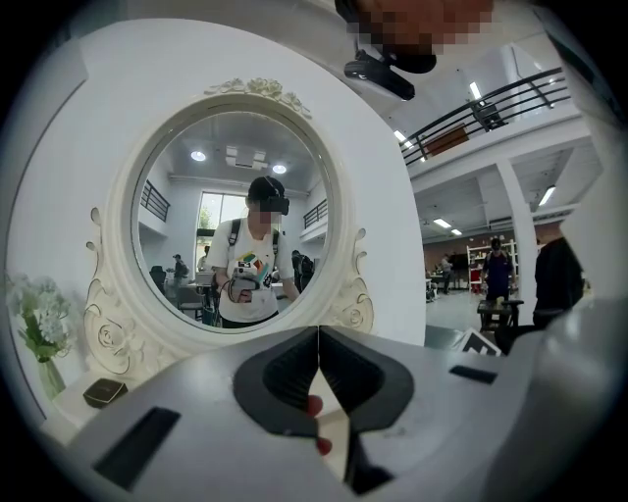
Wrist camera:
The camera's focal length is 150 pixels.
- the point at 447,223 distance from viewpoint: 3.88 m
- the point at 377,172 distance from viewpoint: 0.52 m
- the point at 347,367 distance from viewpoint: 0.07 m
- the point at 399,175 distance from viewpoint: 0.69 m
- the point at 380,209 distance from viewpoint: 0.48 m
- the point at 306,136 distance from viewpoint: 0.36 m
